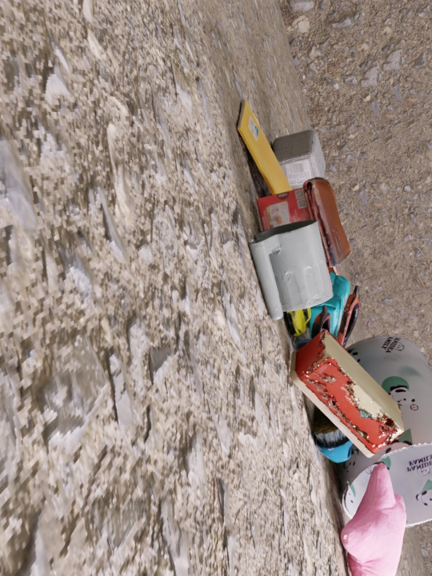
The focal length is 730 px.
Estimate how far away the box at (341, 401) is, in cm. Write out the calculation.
Opposite edges: (302, 346), (393, 442)
Real size parallel to the image plane ≈ 17.9 cm
Size in the image = √((393 - 302)² + (442 - 346)²) = 132 px
Distance = focal length × real size / size in the image = 730 × 17.9 / 132 = 99.0 cm
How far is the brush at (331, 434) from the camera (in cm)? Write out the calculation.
Opposite edges: (313, 420), (350, 457)
Real size parallel to the image plane ≈ 7.7 cm
Size in the image = √((350 - 313)² + (457 - 420)²) = 52 px
Distance = focal length × real size / size in the image = 730 × 7.7 / 52 = 108.1 cm
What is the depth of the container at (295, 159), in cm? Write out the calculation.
Opposite edges: (283, 135), (300, 188)
Real size parallel to the image plane ≈ 10.4 cm
Size in the image = √((300 - 283)² + (188 - 135)²) = 56 px
Distance = focal length × real size / size in the image = 730 × 10.4 / 56 = 135.6 cm
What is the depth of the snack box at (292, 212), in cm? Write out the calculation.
Opposite edges: (329, 182), (329, 272)
Real size parallel to the image plane ≈ 12.8 cm
Size in the image = 272 - 182 = 90 px
Distance = focal length × real size / size in the image = 730 × 12.8 / 90 = 103.8 cm
